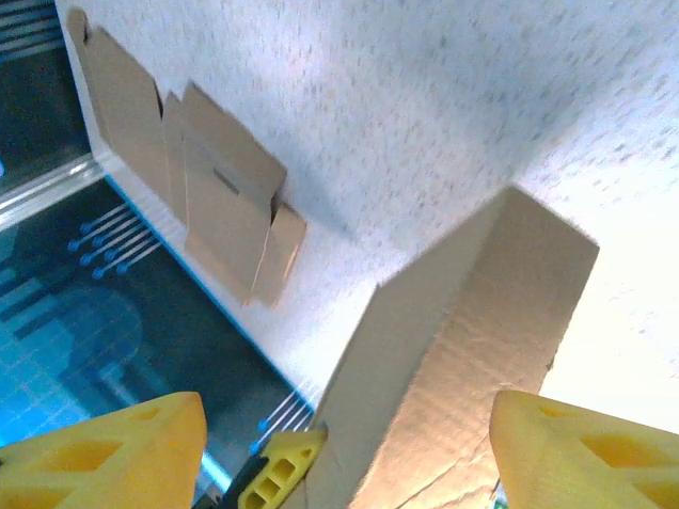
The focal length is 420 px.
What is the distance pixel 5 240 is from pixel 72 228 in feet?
0.357

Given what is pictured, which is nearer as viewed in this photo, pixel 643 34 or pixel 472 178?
pixel 643 34

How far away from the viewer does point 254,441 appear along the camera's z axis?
831 millimetres

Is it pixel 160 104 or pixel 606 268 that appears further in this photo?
pixel 160 104

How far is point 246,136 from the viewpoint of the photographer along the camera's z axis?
395mm

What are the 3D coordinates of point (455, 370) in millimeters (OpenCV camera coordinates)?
(36, 36, 129)

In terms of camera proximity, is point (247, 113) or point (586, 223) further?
point (247, 113)

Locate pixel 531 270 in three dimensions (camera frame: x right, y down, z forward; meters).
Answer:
(0.062, 0.005, 0.134)

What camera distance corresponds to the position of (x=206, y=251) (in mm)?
633

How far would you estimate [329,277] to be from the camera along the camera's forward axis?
17.97 inches

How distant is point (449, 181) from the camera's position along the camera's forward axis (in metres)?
0.268

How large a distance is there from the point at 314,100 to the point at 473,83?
0.419 feet

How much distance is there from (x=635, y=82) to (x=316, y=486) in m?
0.228

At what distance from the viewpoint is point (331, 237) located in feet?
1.327

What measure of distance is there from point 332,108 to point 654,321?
0.240m

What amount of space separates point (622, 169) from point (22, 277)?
36.59 inches

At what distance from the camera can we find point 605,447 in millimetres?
70

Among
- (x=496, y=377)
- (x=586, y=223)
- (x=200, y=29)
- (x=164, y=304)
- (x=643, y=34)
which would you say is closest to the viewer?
(x=496, y=377)

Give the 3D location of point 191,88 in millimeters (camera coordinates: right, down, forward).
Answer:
(-145, -163, 408)

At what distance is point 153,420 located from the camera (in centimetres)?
7.6

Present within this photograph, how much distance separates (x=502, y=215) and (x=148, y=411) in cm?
11.6

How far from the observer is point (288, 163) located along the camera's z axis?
379mm

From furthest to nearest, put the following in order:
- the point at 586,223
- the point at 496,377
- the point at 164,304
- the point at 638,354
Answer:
the point at 164,304
the point at 638,354
the point at 586,223
the point at 496,377
